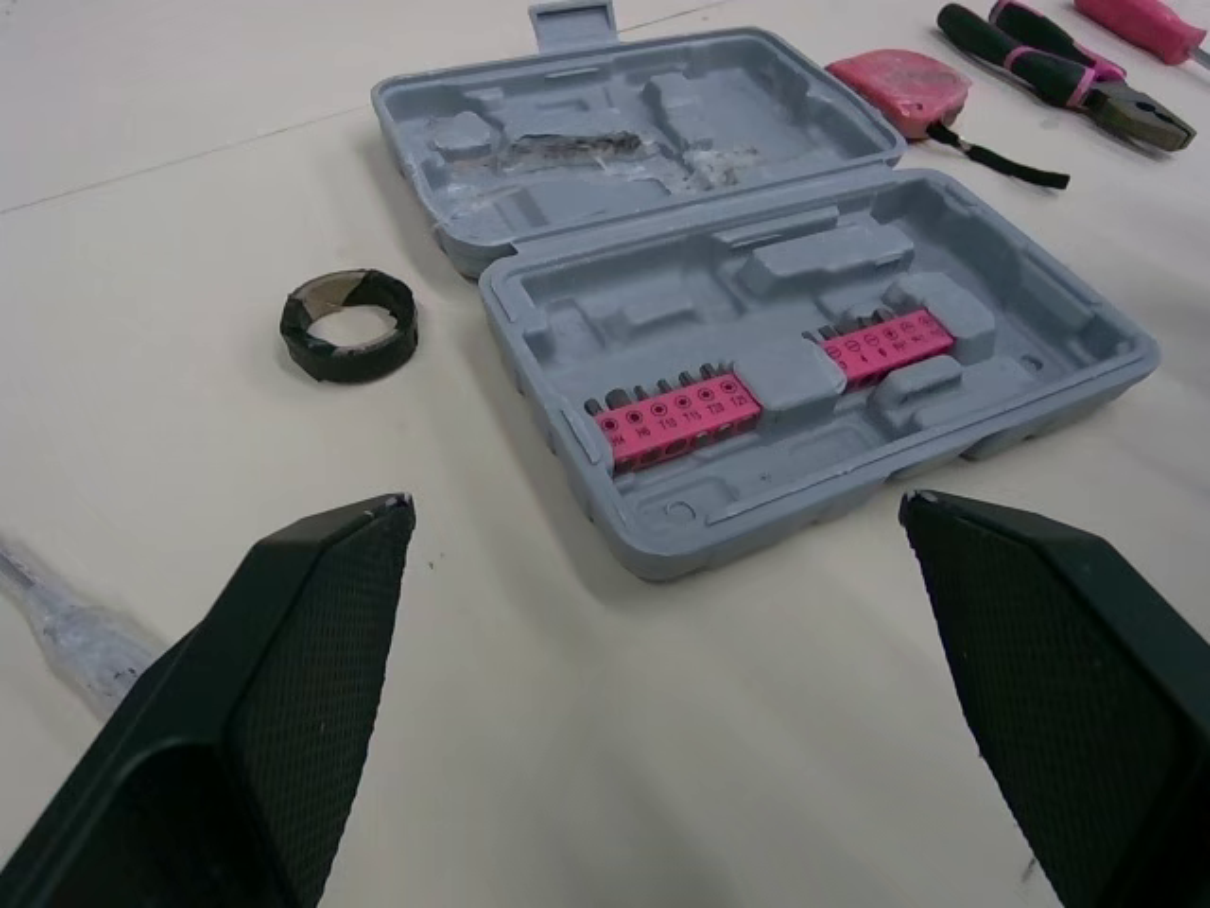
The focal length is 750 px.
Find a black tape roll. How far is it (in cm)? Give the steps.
Position in the image: (337, 292)
Opposite edges: (286, 340), (416, 314)
Apparent size = sqrt((416 - 286)**2 + (340 - 314)**2) = 133 px
Actual size ~ 4.1 cm
Depth = focal length * actual size / apparent size = 750 * 4.1 / 133 = 23.1 cm
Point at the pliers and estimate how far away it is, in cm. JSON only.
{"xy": [1018, 42], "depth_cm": 40.6}
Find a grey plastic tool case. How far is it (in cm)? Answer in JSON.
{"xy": [674, 207], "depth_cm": 26.8}
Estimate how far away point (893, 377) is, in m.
0.232
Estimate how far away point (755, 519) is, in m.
0.192
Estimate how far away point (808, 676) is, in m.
0.183
